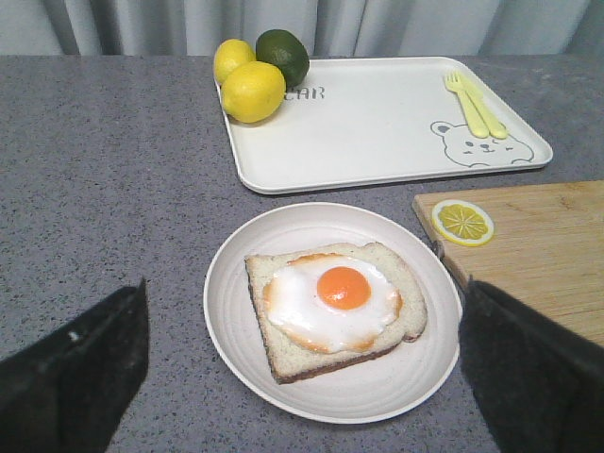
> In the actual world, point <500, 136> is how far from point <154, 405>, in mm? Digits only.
490
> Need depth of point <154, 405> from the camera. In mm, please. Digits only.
307
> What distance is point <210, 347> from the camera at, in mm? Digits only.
342
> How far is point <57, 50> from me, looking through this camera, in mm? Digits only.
637
